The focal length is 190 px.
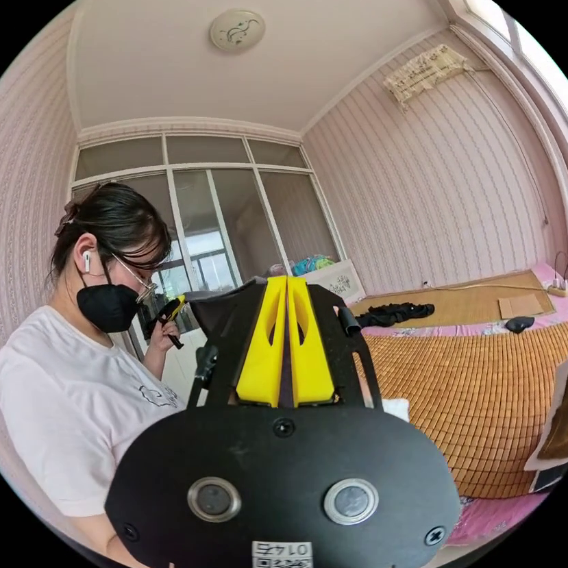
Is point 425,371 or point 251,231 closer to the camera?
point 425,371

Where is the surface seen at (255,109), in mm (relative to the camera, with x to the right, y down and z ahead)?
(-344, -2053, 1689)

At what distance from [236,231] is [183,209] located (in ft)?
1.791

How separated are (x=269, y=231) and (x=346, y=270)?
1072mm

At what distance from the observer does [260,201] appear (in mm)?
1939

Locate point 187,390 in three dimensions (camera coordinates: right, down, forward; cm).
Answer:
(-79.5, 88.3, 133.5)

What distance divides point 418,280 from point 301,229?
1.517 metres

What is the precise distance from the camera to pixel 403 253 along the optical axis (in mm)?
1871

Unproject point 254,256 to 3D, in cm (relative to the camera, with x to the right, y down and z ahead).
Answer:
(-29.2, -27.1, 187.0)

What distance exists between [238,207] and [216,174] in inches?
16.45

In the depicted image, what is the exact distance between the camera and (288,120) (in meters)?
2.016

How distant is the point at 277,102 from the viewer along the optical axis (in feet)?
5.414

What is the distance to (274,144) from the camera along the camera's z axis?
2.154 metres

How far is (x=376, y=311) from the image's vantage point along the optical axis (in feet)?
5.110

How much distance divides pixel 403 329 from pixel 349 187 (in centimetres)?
177.8

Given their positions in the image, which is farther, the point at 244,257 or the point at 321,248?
the point at 321,248

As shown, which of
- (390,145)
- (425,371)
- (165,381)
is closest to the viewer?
(425,371)

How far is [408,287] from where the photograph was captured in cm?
193.3

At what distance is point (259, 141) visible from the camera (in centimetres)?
202.3

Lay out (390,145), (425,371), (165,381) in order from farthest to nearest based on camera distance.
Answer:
(390,145) > (165,381) > (425,371)

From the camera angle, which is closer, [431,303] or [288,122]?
[431,303]

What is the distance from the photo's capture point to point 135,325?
116.9cm

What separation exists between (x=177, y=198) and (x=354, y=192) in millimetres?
1968
